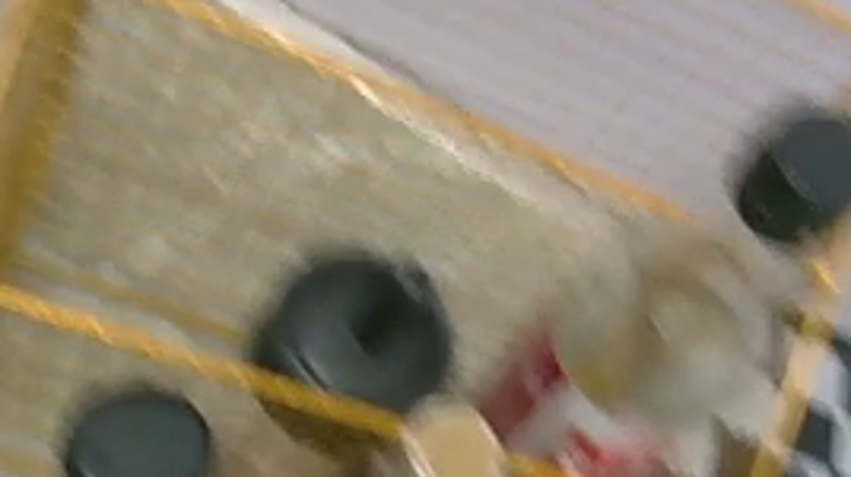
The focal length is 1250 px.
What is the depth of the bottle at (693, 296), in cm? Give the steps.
Actual span ≈ 5.3 cm
Endpoints: (648, 245), (768, 381)
Span in pixels = √((768 − 648)² + (381 − 245)²) = 181 px
Depth = focal length × actual span ÷ span in pixels = 1250 × 5.3 ÷ 181 = 36.6 cm
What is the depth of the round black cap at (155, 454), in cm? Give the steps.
Actual span ≈ 3.8 cm
Endpoints: (65, 454), (211, 454)
Span in pixels = 211 − 65 = 146 px
Depth = focal length × actual span ÷ span in pixels = 1250 × 3.8 ÷ 146 = 32.5 cm
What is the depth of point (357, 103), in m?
0.595
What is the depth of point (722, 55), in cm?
56.6
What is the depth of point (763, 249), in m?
0.306
